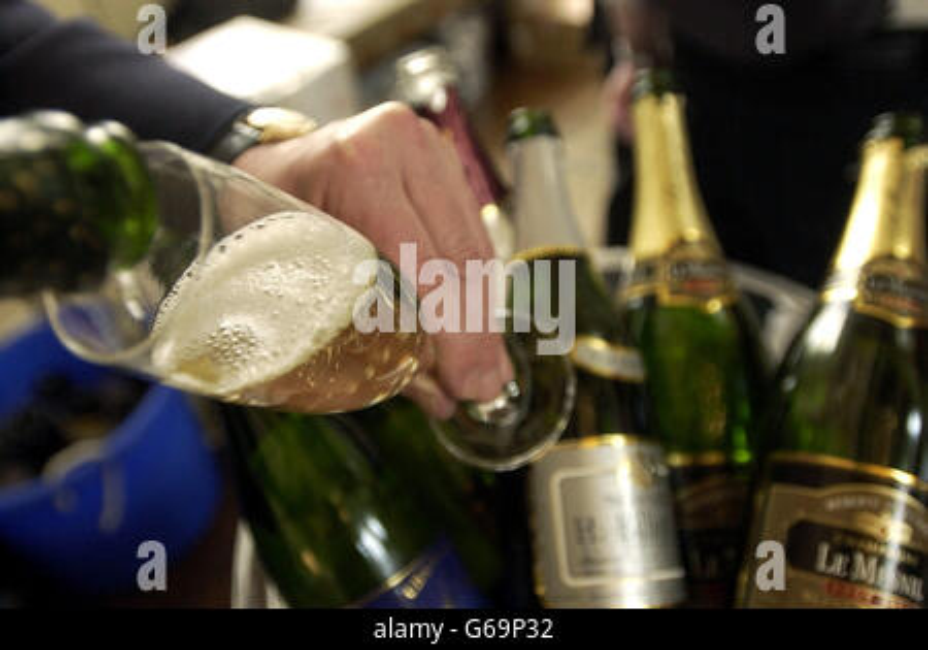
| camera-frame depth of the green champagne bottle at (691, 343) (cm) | 64.2 |
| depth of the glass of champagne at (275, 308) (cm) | 36.8 |
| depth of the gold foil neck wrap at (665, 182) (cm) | 62.1 |
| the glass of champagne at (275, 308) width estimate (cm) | 6.3 |
